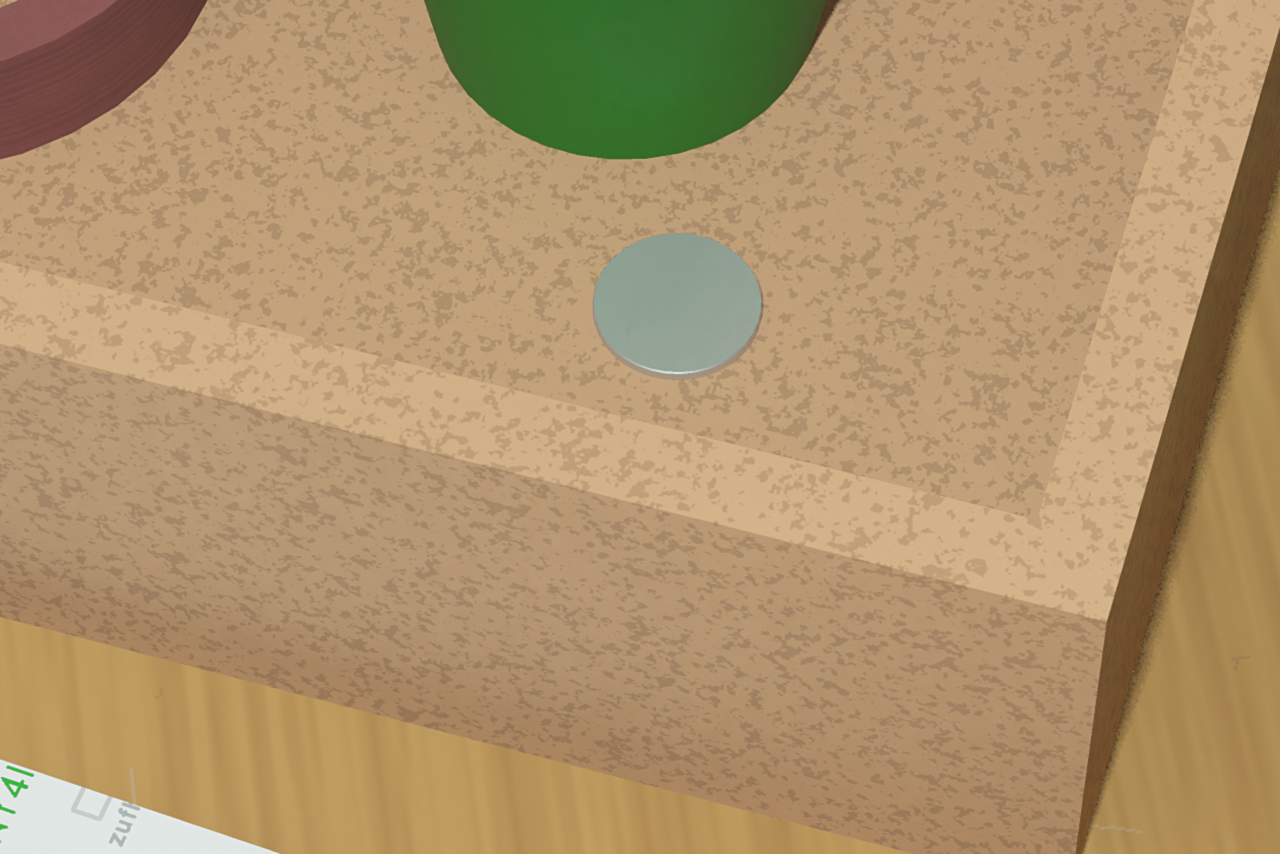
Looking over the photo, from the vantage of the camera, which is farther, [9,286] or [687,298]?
[687,298]

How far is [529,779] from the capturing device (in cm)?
76.8

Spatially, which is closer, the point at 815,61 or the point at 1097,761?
the point at 1097,761

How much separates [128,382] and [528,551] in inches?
2.26

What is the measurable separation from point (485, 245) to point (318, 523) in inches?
3.63

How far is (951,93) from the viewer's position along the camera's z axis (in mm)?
828

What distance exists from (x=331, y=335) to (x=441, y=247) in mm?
22

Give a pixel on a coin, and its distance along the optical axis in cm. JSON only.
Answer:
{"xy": [677, 306], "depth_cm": 80.5}

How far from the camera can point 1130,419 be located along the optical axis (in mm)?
711

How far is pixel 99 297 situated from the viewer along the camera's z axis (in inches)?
28.41

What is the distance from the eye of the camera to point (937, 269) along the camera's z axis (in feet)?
2.66

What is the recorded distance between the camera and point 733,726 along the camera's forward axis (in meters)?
0.75

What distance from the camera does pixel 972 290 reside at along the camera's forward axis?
808 millimetres

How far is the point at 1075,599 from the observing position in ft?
2.28

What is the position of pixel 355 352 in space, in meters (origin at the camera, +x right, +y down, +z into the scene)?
(-0.038, -0.010, 0.717)

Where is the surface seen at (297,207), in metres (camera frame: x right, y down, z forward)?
(-0.051, -0.033, 0.817)

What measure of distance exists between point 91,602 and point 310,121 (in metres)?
0.09
